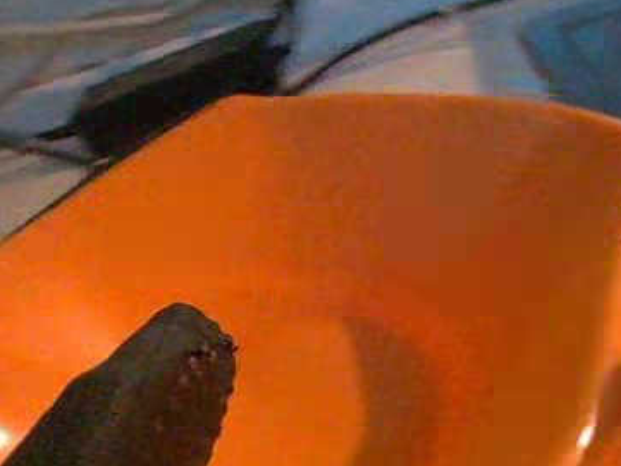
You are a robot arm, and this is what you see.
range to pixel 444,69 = 39.7 centimetres
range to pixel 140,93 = 44.7 centimetres
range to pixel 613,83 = 32.9 centimetres
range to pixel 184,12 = 46.6 centimetres
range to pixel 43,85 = 50.6 centimetres
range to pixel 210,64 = 43.8 centimetres
